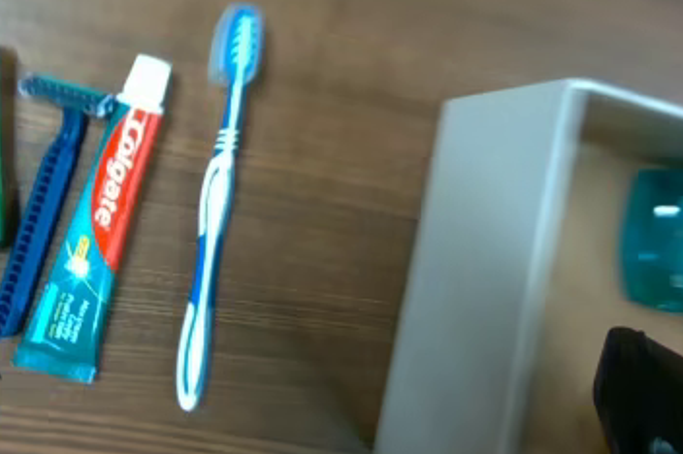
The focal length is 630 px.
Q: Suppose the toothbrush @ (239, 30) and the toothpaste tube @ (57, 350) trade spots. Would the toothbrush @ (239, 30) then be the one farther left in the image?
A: yes
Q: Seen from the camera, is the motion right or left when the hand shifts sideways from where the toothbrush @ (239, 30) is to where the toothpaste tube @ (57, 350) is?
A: left
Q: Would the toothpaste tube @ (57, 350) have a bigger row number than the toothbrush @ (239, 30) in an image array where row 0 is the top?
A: yes
